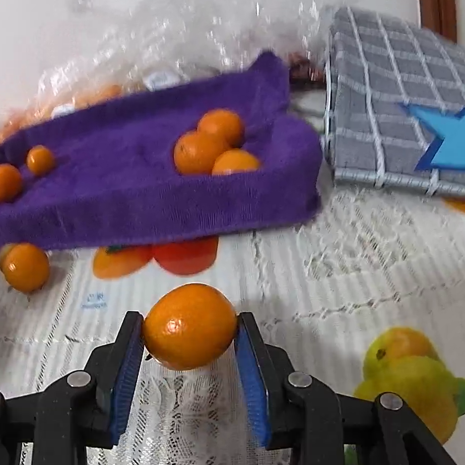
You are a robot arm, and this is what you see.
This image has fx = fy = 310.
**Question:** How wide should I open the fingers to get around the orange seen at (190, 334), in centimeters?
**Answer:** approximately 3.4 cm

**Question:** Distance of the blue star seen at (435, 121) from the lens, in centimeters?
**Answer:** approximately 18.7 cm

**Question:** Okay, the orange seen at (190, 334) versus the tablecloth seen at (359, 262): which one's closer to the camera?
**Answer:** the orange

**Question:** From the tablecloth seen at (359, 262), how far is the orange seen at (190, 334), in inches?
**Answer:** approximately 4.1 in

